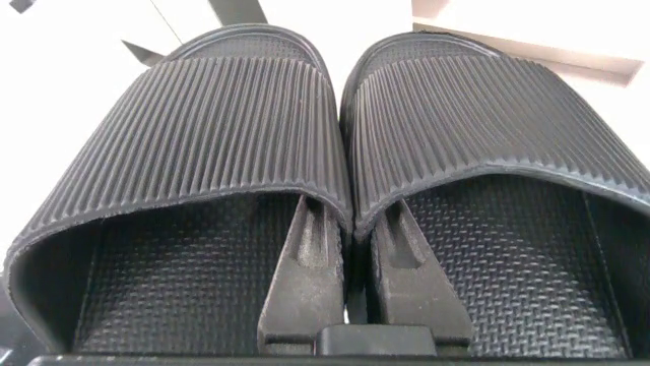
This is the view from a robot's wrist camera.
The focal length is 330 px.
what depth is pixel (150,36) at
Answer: about 0.741 m
